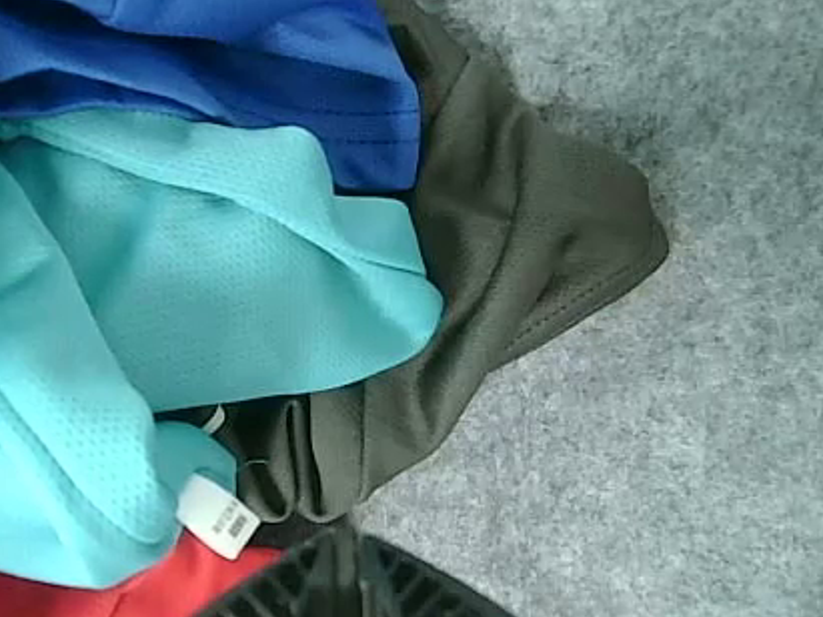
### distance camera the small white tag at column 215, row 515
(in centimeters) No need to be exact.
16 centimeters

